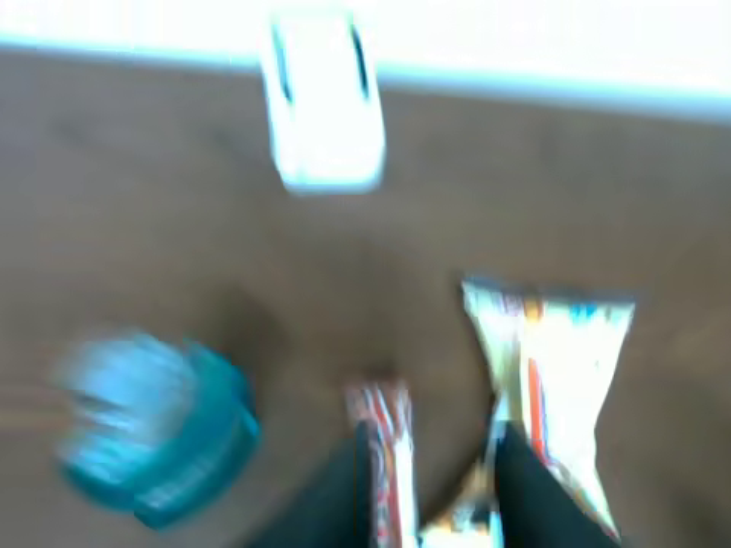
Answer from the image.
Along the horizontal axis, does the gripper sit right of the cream snack bag located at (550, 332)? Reply YES or NO. NO
In the camera's frame, what displacement brings the cream snack bag located at (550, 332) to where the red bar wrapper located at (381, 408) is? Give left/right, up/down and forward/back. Roughly is fine. 5 in to the left, 2 in down, 0 in forward
